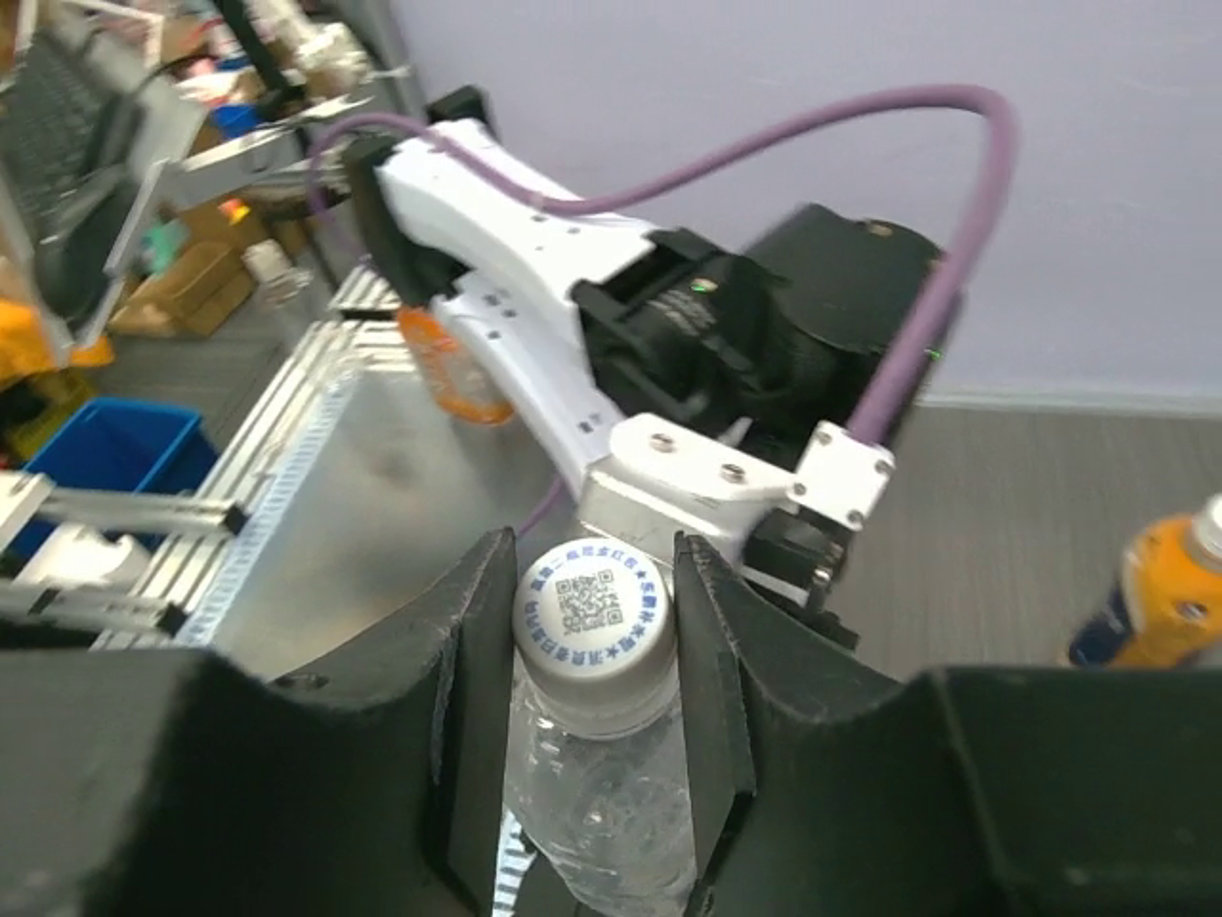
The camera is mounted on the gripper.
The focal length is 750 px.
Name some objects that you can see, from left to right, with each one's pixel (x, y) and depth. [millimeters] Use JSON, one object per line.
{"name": "black computer keyboard", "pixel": [67, 134], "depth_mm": 531}
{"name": "blue plastic bin", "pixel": [109, 444], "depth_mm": 1586}
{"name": "cardboard box", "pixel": [203, 222], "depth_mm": 2428}
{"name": "cardboard box", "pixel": [209, 283], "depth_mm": 2401}
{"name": "orange bottle", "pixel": [453, 377], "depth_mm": 741}
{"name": "orange bottle", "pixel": [1163, 610], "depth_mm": 393}

